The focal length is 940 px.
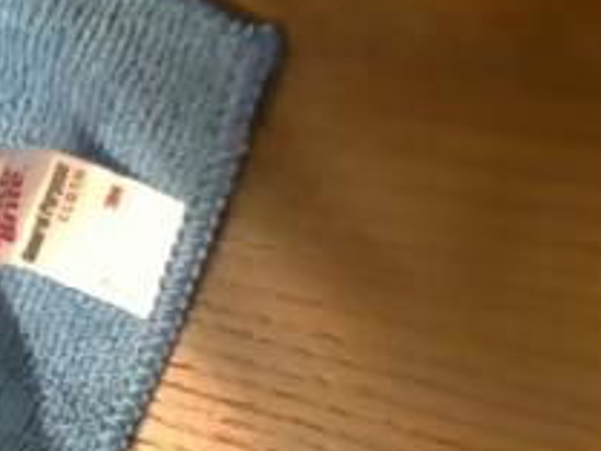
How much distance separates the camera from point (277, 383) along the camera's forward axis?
0.492 ft

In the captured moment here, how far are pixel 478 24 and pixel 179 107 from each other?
4.5 centimetres

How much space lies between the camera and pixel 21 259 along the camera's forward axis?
13.7cm

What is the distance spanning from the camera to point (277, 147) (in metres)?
0.144

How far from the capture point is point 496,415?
14.5 cm

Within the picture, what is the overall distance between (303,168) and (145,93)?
0.087 ft

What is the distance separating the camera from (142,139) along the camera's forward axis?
0.451 ft

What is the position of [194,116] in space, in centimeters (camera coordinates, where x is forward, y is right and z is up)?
(13.7, -1.6, 1.6)

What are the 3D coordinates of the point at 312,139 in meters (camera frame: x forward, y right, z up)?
(0.143, 0.001, 0.013)

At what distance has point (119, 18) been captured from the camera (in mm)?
134

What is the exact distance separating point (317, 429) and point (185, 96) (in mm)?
57

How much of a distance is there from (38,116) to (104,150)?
12 millimetres

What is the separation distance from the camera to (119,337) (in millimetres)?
146

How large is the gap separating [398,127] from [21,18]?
0.058 m

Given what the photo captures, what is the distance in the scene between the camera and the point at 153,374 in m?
0.148

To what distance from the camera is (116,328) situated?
0.477ft

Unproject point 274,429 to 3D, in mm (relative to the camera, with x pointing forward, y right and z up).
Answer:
(151, -5, -33)
